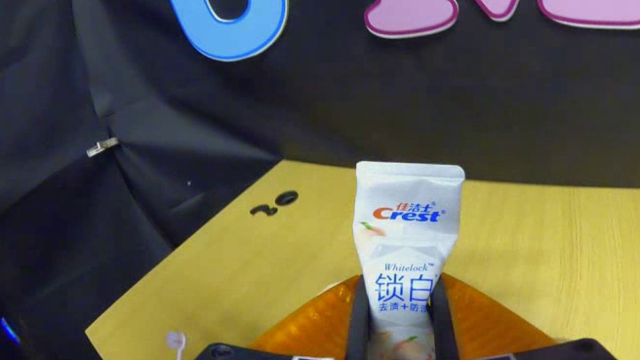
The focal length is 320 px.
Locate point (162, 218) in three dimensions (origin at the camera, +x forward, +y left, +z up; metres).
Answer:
(0.960, 0.538, -0.157)

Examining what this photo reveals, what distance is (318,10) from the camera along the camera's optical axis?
0.368 metres

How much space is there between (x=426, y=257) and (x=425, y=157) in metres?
0.424

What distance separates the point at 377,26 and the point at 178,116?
626mm

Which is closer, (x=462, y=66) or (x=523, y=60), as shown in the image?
(x=523, y=60)

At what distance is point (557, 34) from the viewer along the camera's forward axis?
9.04 inches

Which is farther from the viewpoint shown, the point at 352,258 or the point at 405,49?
the point at 352,258

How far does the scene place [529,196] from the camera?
0.424 meters

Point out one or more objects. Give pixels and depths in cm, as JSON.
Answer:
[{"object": "black cloth wall", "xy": [454, 103], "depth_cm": 38.8}, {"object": "white toothpaste tube", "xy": [407, 240], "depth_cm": 12.8}]

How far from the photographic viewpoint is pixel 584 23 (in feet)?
0.654

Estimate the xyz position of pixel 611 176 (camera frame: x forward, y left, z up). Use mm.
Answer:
(325, -434, -11)

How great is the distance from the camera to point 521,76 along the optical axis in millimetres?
298

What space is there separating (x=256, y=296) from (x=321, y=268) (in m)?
0.122

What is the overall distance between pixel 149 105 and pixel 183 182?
0.270 metres

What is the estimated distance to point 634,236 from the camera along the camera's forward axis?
0.860 ft

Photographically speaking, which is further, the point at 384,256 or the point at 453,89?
the point at 453,89

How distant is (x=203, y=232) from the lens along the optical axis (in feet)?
2.092

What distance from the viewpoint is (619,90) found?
0.748 ft
